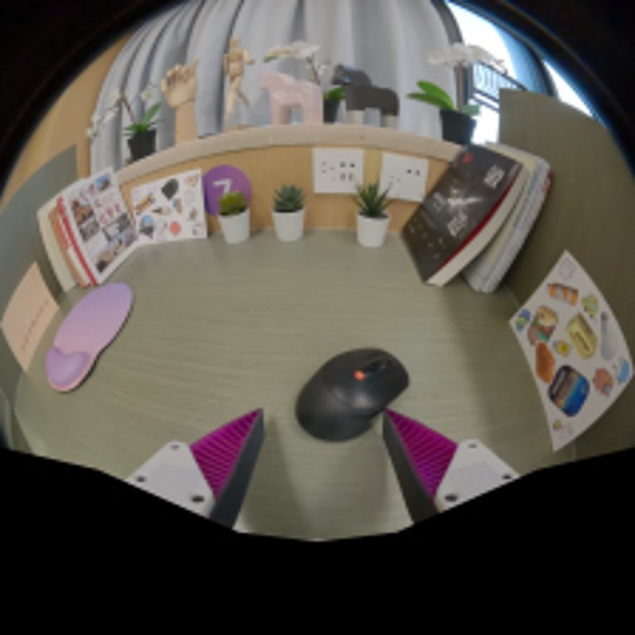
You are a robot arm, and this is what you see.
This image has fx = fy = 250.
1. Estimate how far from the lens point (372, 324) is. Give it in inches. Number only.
11.2
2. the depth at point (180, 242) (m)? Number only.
0.462
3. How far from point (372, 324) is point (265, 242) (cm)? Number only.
26.2
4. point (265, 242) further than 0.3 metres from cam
Yes
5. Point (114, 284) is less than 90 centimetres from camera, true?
Yes
